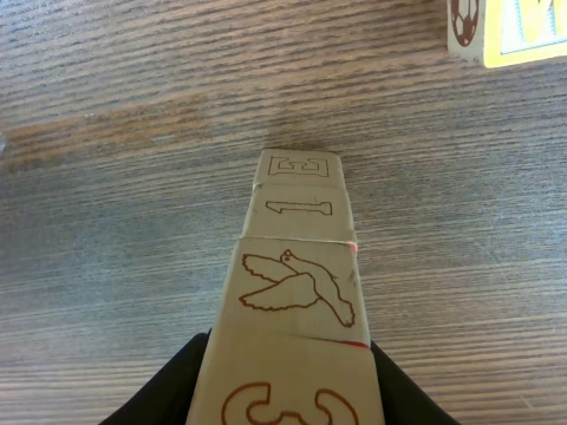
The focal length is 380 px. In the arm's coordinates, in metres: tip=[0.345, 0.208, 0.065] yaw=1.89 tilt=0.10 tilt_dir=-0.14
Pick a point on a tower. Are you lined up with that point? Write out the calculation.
Tower: pixel (298, 283)
Going straight down, the gripper lands at: (291, 205)
Gap right in the picture: about 0.004 m
Gap up in the picture: about 0.023 m, ignoring height (the point only appears below the landing spot because of the viewpoint)
Picture right, in the arm's axes = (cos(yaw), sin(yaw)) = (cos(1.89), sin(1.89)) = (-0.314, 0.949)
Picture up, in the arm's axes = (-sin(yaw), cos(yaw)) = (-0.949, -0.314)
Move = gap right * picture right + gap up * picture up = 0.004 * (-0.314, 0.949) + 0.023 * (-0.949, -0.314) = (-0.023, -0.003) m
Goal = tip + move = (0.345, 0.208) + (-0.023, -0.003) = (0.322, 0.205) m
Length of the move = sqrt((-0.023)^2 + (-0.003)^2) = 0.023 m
Lined up (within 0.02 m)? 0.023 >= 0.02, so no
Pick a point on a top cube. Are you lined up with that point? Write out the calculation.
Top cube: pixel (286, 396)
Going straight down, the gripper lands at: (291, 205)
Gap right in the picture: about 0.003 m
Gap up in the picture: about 0.021 m, ignoring height (the point only appears below the landing spot because of the viewpoint)
Picture right, in the arm's axes = (cos(yaw), sin(yaw)) = (cos(1.89), sin(1.89)) = (-0.314, 0.949)
Picture up, in the arm's axes = (-sin(yaw), cos(yaw)) = (-0.949, -0.314)
Move = gap right * picture right + gap up * picture up = 0.003 * (-0.314, 0.949) + 0.021 * (-0.949, -0.314) = (-0.021, -0.004) m
Goal = tip + move = (0.345, 0.208) + (-0.021, -0.004) = (0.324, 0.204) m
Length of the move = sqrt((-0.021)^2 + (-0.004)^2) = 0.021 m
Lined up (within 0.02 m)? 0.021 >= 0.02, so no
